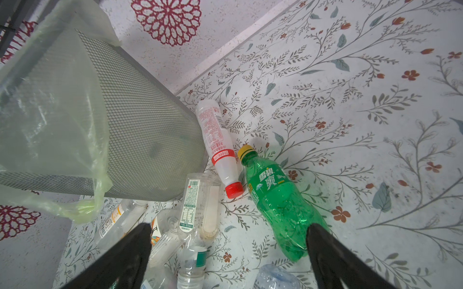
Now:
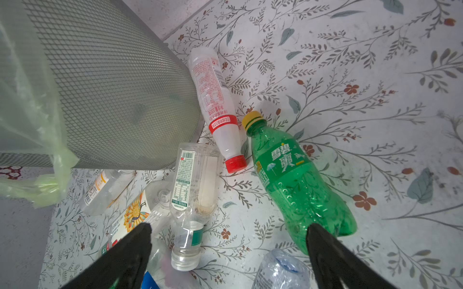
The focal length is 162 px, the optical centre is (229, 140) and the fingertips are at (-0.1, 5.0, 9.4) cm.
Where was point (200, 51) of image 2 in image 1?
[205, 102]
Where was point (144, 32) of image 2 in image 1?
[161, 90]
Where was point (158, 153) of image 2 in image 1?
[170, 184]
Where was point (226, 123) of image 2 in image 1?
[225, 155]
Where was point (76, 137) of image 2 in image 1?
[109, 169]
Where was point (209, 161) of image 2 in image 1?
[212, 189]
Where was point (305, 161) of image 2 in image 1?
[285, 180]
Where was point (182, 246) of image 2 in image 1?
[188, 268]
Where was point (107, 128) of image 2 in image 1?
[133, 162]
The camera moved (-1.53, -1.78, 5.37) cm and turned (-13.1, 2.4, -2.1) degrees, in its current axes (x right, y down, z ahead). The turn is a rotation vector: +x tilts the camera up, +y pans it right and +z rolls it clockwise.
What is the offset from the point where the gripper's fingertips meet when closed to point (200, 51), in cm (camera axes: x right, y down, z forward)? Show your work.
In image 1: (205, 102)
Lens distortion: small
Without the rotation = (205, 102) rotated by (13.1, -2.4, 2.1) degrees = (198, 58)
Disparity in y = 58 - 51 = 7 px, too small to triangulate
Estimated depth ~ 26.8 cm
Right of the camera ~ -4.9 cm
Down from the camera ~ -13.9 cm
Offset = (right, down, depth) - fingertips = (-4.9, -13.9, 26.8) - (-0.1, 5.0, 9.4) = (-4.8, -18.9, 17.4) cm
Between the fingers? no
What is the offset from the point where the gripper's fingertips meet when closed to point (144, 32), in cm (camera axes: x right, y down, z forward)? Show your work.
In image 1: (161, 90)
Lens distortion: small, but non-square pixels can throw off triangulation
Estimated depth ~ 21.2 cm
Right of the camera ~ -11.3 cm
Down from the camera ~ -13.3 cm
Offset = (right, down, depth) - fingertips = (-11.3, -13.3, 21.2) - (-0.1, 5.0, 9.4) = (-11.2, -18.3, 11.8) cm
Between the fingers? no
